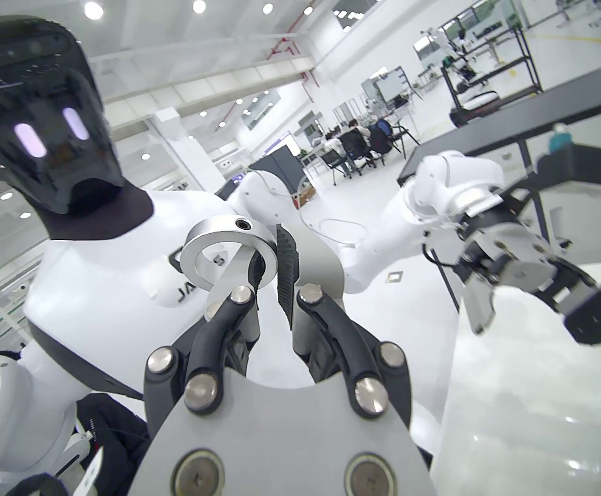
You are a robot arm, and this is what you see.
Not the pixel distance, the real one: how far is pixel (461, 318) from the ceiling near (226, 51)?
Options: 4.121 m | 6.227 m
6.227 m
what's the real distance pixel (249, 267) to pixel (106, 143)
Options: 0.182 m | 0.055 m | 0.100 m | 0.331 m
0.331 m
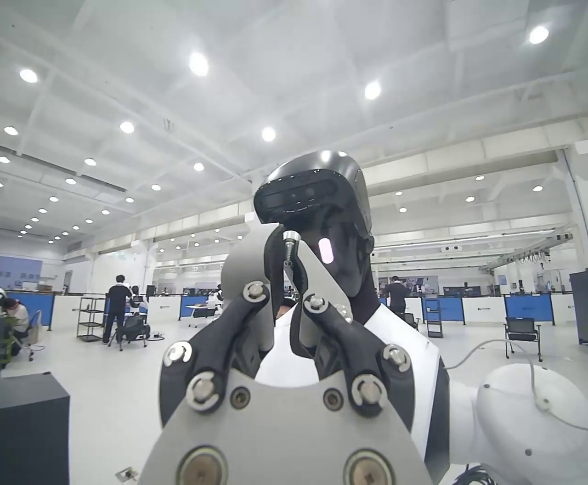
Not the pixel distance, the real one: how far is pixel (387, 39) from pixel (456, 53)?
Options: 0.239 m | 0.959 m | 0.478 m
0.959 m
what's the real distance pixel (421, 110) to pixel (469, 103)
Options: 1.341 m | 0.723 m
0.723 m
